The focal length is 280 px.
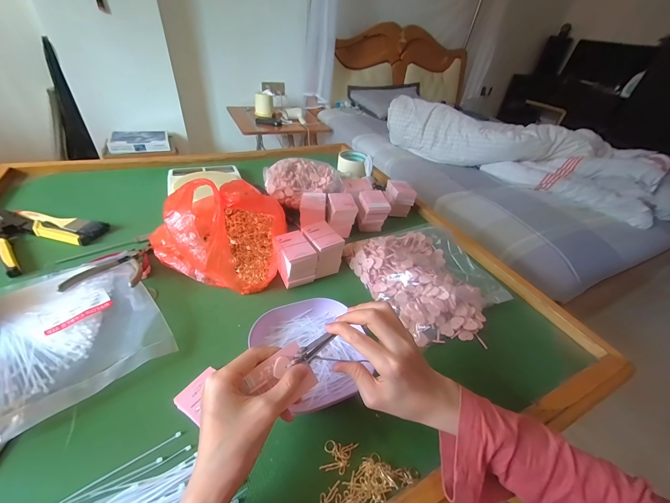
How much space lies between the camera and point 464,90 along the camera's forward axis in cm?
219.1

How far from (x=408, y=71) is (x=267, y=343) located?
2175 millimetres

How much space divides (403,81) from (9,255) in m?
2.202

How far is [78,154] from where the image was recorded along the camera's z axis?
1549mm

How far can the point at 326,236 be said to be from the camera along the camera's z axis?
473 millimetres

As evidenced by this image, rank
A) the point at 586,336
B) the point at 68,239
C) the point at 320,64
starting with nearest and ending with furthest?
1. the point at 586,336
2. the point at 68,239
3. the point at 320,64

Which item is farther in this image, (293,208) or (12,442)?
(293,208)

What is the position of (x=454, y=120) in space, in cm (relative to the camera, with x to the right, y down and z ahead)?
(53.4, -58.2, 126.3)

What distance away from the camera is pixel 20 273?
0.428m

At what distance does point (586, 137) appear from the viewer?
1.201 metres

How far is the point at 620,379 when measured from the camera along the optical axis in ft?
1.196

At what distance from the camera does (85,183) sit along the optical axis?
2.058ft

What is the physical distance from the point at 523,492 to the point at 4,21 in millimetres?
2278

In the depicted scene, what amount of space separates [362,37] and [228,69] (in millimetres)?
851

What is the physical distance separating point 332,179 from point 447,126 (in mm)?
951

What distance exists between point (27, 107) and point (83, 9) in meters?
0.600

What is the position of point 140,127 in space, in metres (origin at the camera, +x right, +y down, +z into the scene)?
(-1.090, -0.693, 1.589)

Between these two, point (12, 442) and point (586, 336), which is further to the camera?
point (586, 336)

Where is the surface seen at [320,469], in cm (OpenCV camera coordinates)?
(-1.4, 21.7, 28.3)

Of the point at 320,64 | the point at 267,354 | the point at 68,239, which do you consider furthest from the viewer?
the point at 320,64

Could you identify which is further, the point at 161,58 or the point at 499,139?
the point at 161,58

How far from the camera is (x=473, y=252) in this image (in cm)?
56.4

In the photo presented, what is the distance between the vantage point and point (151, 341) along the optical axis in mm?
349
